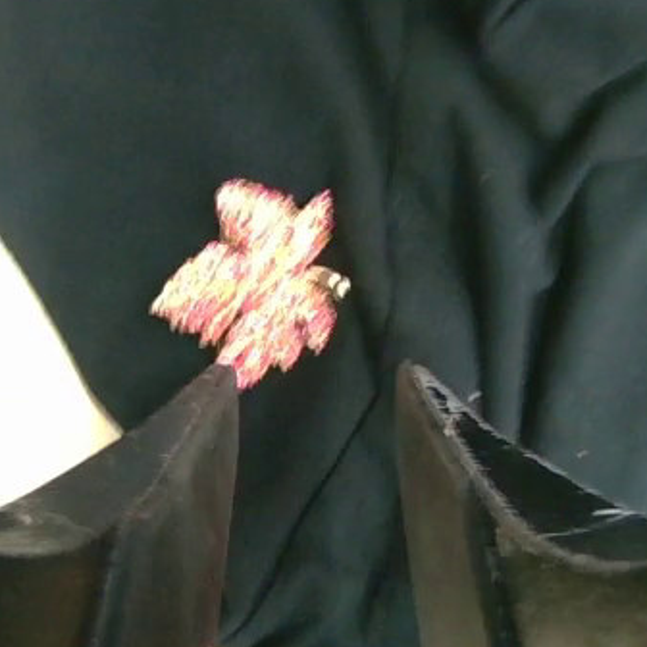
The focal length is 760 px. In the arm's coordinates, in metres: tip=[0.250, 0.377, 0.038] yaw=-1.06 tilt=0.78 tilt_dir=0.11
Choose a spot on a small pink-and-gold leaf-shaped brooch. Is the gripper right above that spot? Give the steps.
Small pink-and-gold leaf-shaped brooch: pixel (249, 285)
Going straight down, the gripper lands at: (285, 360)
Gap right in the picture ~ -0.008 m
Gap up in the picture ~ 0.017 m
Picture right, in the arm's axes = (cos(yaw), sin(yaw)) = (cos(-1.06), sin(-1.06)) = (0.489, -0.872)
Picture up, in the arm's axes = (-sin(yaw), cos(yaw)) = (0.872, 0.489)
Move = gap right * picture right + gap up * picture up = -0.008 * (0.489, -0.872) + 0.017 * (0.872, 0.489) = (0.011, 0.015) m
New position = tip + move = (0.250, 0.377) + (0.011, 0.015) = (0.261, 0.392) m
Length of the move = sqrt(0.011**2 + 0.015**2) = 0.019 m
Lined up (within 0.02 m)? 0.019 < 0.02, so yes
